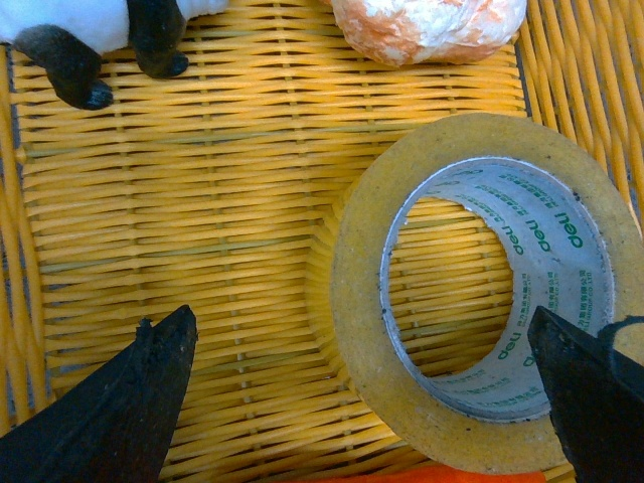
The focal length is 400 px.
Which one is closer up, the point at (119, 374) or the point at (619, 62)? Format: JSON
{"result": "point at (119, 374)"}
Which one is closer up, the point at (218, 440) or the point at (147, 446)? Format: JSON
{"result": "point at (147, 446)"}
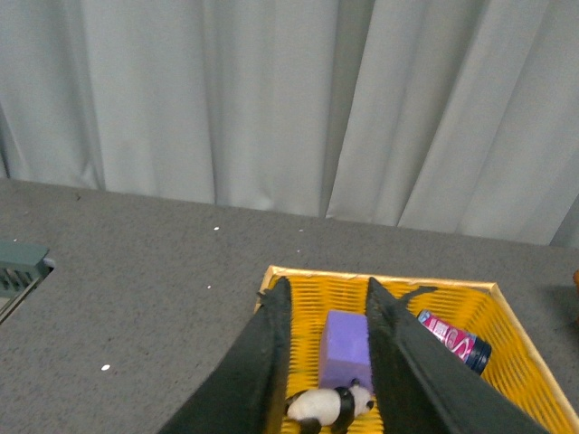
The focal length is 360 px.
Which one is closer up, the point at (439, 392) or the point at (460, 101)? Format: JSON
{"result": "point at (439, 392)"}
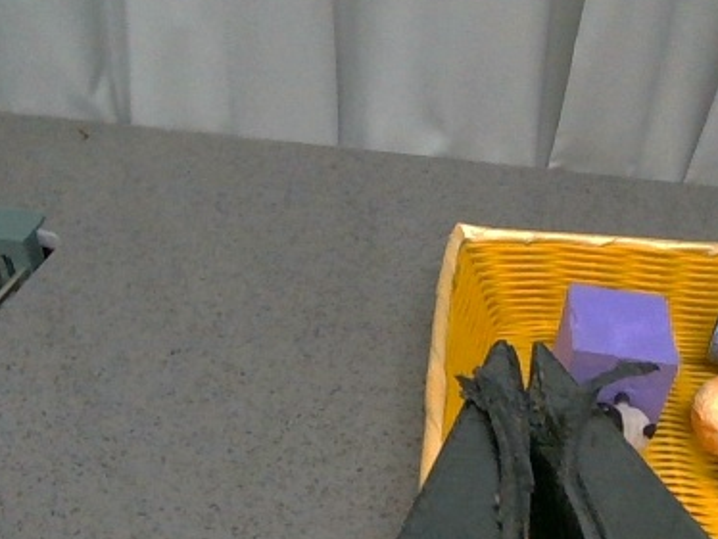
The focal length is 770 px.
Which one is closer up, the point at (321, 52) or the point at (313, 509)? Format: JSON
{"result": "point at (313, 509)"}
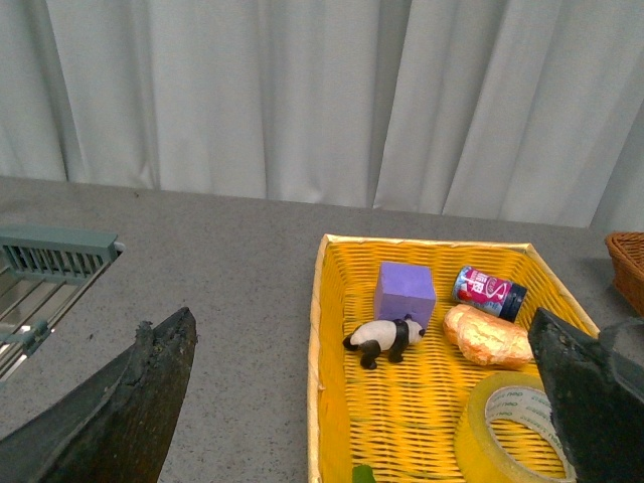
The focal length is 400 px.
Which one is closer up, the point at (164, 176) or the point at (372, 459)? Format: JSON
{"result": "point at (372, 459)"}
